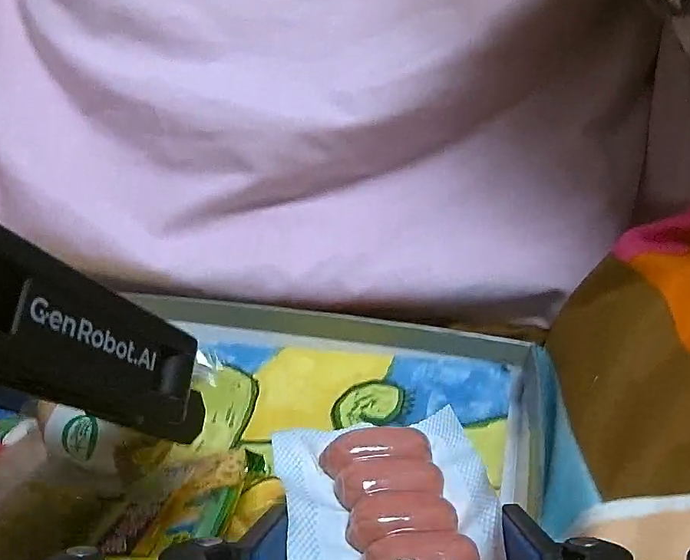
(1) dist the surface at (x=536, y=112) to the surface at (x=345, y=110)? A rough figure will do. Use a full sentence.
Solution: The surface at (x=536, y=112) and the surface at (x=345, y=110) sit about 14 cm from each other.
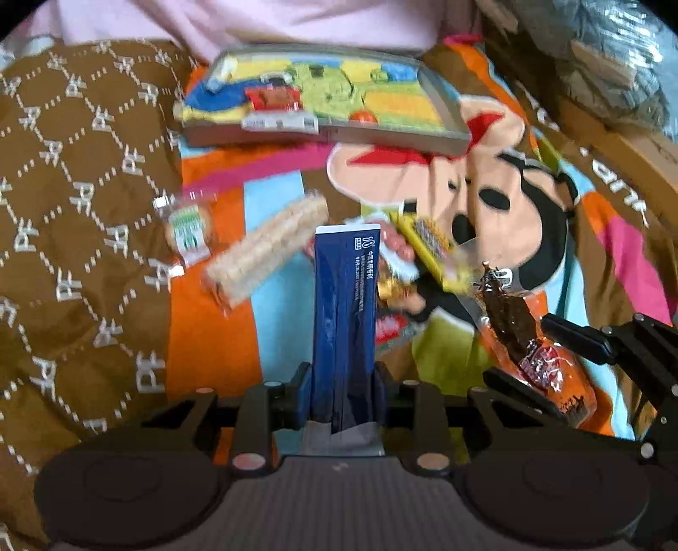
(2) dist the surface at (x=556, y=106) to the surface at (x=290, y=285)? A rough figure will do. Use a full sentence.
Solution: The surface at (x=556, y=106) and the surface at (x=290, y=285) sit about 61 cm from each other.
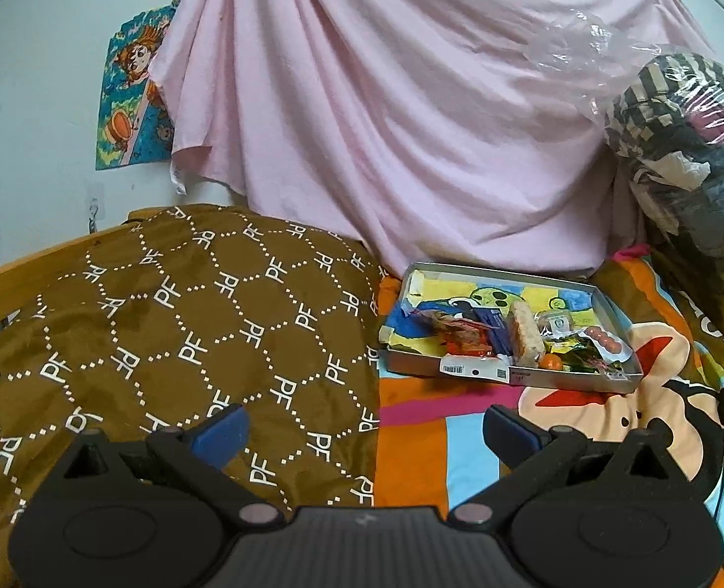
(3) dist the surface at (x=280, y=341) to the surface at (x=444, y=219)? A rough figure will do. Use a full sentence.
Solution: The surface at (x=280, y=341) and the surface at (x=444, y=219) sit about 36 cm from each other.
